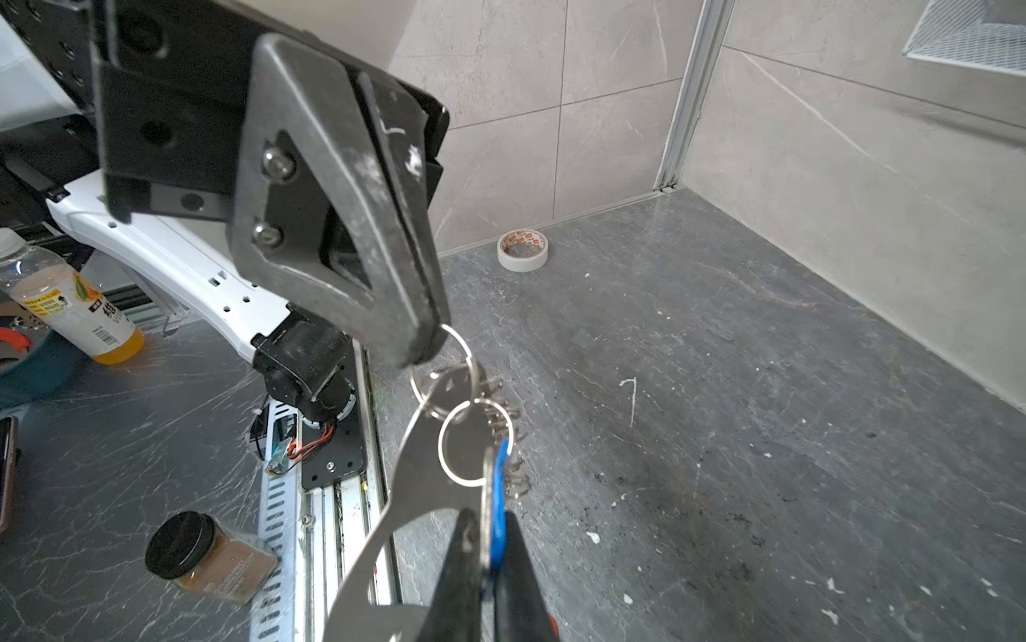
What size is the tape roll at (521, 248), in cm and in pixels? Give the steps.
True size ≈ 9.1 cm
Opposite edges: (497, 250), (548, 250)
Apparent size = 548 − 497 = 51 px
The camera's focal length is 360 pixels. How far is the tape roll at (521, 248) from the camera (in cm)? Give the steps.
Depth = focal length × true size / apparent size = 360 × 9.1 / 51 = 64.2 cm
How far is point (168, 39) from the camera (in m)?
0.082
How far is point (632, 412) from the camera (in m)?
0.443
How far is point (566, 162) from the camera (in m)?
0.732
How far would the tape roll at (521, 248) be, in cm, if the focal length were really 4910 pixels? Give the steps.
Depth = focal length × true size / apparent size = 4910 × 9.1 / 51 = 876.1 cm
